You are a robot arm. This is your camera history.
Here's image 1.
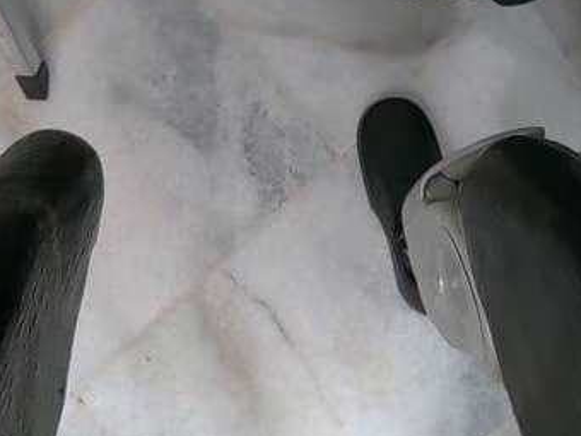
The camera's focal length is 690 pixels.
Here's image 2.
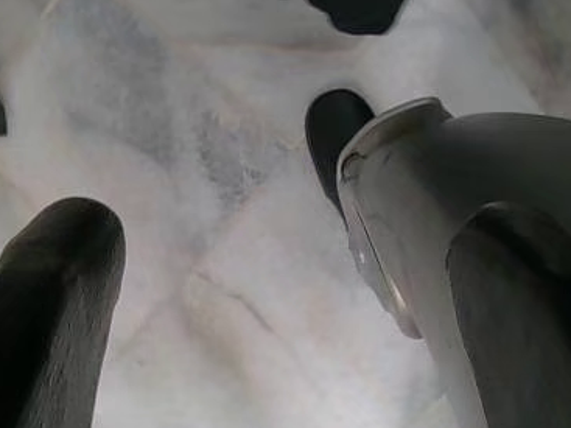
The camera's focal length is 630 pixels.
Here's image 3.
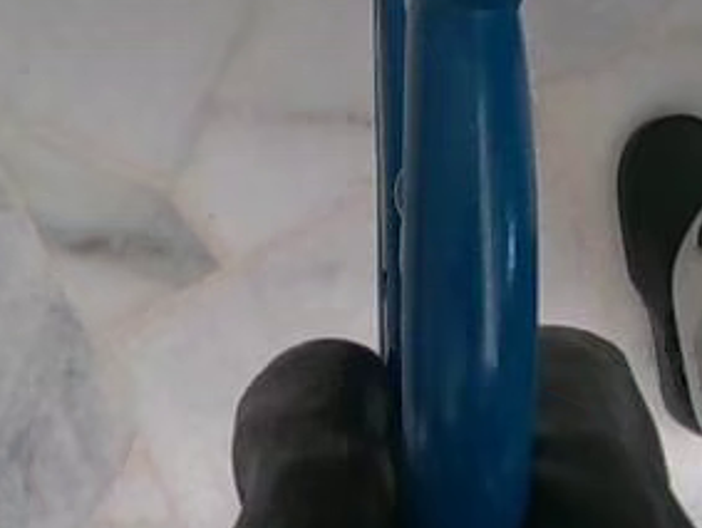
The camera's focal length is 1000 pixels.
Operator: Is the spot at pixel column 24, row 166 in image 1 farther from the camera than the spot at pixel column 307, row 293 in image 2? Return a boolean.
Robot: False
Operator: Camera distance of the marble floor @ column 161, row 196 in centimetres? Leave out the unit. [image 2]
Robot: 59.0
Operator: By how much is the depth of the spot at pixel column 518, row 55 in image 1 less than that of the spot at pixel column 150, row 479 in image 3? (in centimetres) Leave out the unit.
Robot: 9.2
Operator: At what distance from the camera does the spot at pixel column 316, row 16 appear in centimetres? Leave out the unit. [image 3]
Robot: 60.9
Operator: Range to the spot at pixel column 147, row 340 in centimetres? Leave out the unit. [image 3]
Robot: 65.7
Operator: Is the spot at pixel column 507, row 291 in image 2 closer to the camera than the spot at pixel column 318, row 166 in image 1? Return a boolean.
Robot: True
